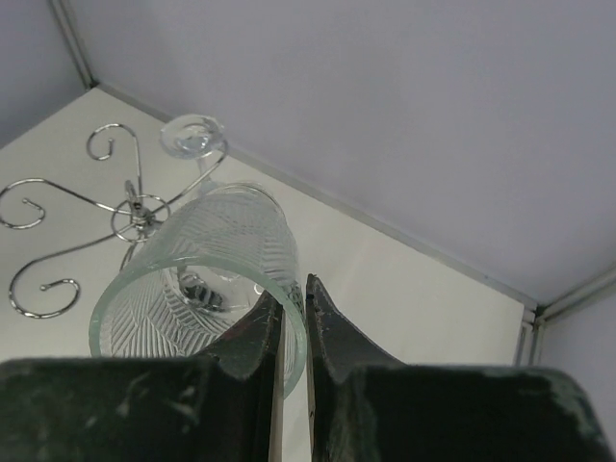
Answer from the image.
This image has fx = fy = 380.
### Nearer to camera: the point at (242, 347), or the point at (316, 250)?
point at (242, 347)

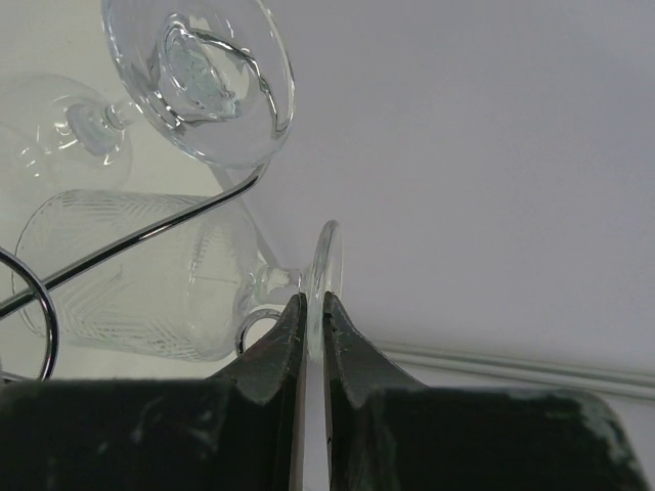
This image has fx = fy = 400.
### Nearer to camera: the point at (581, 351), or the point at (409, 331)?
point at (581, 351)

